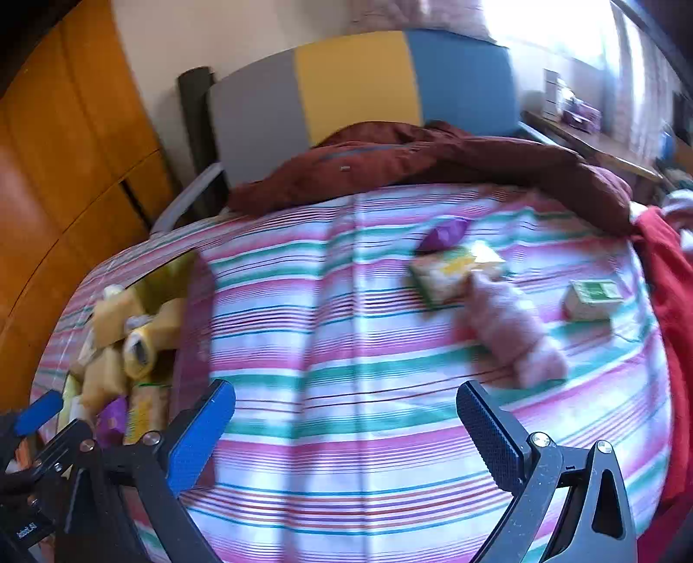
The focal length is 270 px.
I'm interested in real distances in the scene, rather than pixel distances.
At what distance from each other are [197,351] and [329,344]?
4.75 inches

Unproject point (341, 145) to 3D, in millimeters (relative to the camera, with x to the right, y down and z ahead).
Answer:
(-6, -236, 346)

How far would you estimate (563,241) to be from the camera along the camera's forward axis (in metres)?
0.258

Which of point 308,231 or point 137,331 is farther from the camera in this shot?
point 308,231

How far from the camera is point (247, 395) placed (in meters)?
0.209

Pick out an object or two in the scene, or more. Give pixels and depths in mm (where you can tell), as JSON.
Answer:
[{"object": "snack pack", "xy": [451, 271], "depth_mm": 232}, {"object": "purple packet", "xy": [444, 232], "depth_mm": 244}, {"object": "striped cloth", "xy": [347, 433], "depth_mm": 174}, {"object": "small green-and-white box", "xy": [594, 299]}]

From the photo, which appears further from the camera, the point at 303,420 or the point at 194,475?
the point at 303,420

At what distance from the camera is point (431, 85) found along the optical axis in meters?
0.592

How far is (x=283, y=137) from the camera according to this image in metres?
0.761

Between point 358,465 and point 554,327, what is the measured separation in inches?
8.32

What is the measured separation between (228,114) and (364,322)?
3.138 ft

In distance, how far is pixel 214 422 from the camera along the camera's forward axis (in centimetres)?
8.7

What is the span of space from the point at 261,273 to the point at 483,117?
854mm

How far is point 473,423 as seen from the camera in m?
0.088

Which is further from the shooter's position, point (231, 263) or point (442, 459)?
point (231, 263)

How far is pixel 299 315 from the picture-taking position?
262mm

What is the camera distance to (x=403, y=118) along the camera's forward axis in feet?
2.237

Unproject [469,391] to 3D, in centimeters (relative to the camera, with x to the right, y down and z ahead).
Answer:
(5.0, 3.5, 9.5)
